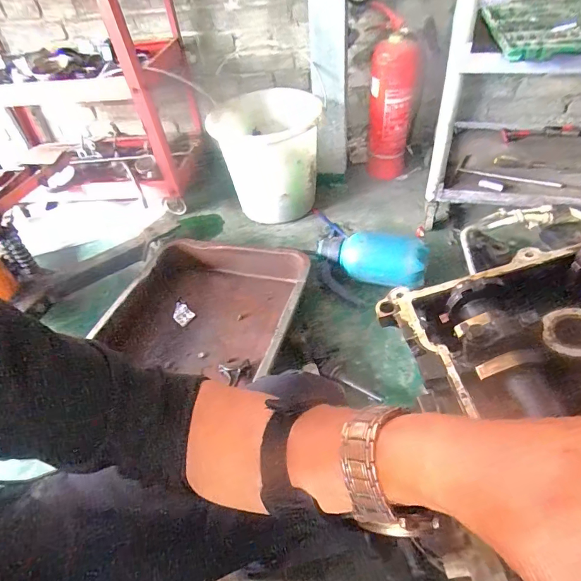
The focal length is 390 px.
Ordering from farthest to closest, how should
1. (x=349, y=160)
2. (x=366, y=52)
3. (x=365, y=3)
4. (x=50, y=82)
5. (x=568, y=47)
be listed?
(x=349, y=160) > (x=366, y=52) > (x=365, y=3) > (x=50, y=82) > (x=568, y=47)

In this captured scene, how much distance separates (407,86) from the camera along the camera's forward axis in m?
1.227

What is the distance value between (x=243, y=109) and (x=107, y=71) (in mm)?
375

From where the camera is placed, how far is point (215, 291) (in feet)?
3.572

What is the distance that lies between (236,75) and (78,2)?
1.577 ft

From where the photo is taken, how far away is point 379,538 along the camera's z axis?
1.965 feet

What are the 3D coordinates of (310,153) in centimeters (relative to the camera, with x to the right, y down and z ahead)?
(6.1, -39.2, 117.1)

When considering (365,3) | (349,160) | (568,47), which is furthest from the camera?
(349,160)

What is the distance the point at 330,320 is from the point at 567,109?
45.01 inches

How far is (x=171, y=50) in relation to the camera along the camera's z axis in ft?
4.267

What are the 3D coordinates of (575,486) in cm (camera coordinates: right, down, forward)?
(8.7, 6.0, 11.4)

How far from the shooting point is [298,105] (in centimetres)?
125.9

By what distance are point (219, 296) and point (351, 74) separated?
891 mm

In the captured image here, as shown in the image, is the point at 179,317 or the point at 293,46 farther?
the point at 293,46

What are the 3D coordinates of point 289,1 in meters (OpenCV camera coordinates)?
(0.001, -0.845, 1.222)

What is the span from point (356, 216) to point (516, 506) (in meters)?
1.201

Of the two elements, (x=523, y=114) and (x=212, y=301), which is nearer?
(x=212, y=301)

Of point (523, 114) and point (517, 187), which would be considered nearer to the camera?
point (517, 187)

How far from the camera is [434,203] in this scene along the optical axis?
1154mm

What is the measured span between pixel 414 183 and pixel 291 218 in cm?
46.9

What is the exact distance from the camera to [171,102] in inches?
54.85

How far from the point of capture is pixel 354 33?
4.237 feet

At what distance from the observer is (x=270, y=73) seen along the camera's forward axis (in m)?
1.421
